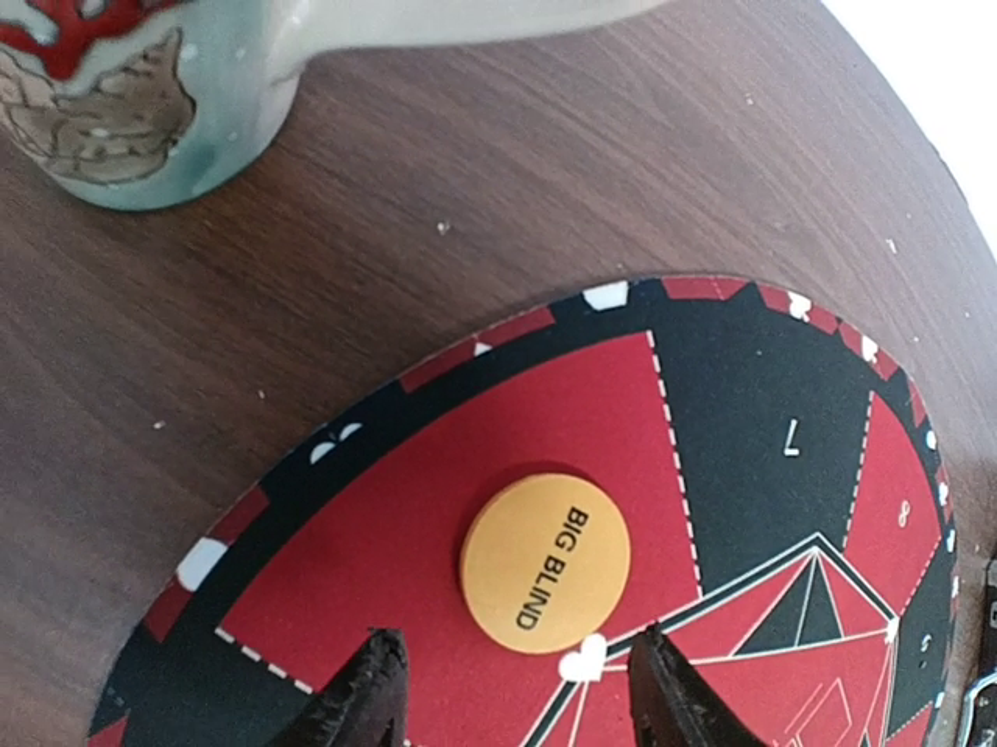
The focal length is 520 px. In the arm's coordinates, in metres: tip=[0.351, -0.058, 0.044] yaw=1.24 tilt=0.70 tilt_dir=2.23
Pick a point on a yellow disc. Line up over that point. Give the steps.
Yellow disc: at (546, 559)
Spot straight below the gripper: (467, 615)
Gap right in the picture: about 0.022 m
Gap up in the picture: about 0.013 m
Picture right, in the arm's axes = (cos(yaw), sin(yaw)) = (cos(1.24), sin(1.24)) = (0.325, 0.946)
Picture up, in the arm's axes = (-sin(yaw), cos(yaw)) = (-0.946, 0.325)
Move = gap right * picture right + gap up * picture up = 0.022 * (0.325, 0.946) + 0.013 * (-0.946, 0.325) = (-0.005, 0.025) m
Target = tip + move = (0.351, -0.058) + (-0.005, 0.025) = (0.346, -0.033) m
Length of the move = sqrt((-0.005)^2 + 0.025^2) = 0.025 m
Already lined up (within 0.02 m)? 0.025 >= 0.02, so no
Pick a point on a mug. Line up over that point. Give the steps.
Mug: at (144, 101)
Spot straight below the gripper: (467, 615)
Gap right in the picture: about -0.073 m
Gap up in the picture: about 0.095 m
Picture right, in the arm's axes = (cos(yaw), sin(yaw)) = (cos(1.24), sin(1.24)) = (0.325, 0.946)
Picture up, in the arm's axes = (-sin(yaw), cos(yaw)) = (-0.946, 0.325)
Move = gap right * picture right + gap up * picture up = -0.073 * (0.325, 0.946) + 0.095 * (-0.946, 0.325) = (-0.114, -0.038) m
Target = tip + move = (0.351, -0.058) + (-0.114, -0.038) = (0.237, -0.096) m
Length of the move = sqrt((-0.114)^2 + (-0.038)^2) = 0.120 m
Already lined up (within 0.02 m)? 0.120 >= 0.02, so no
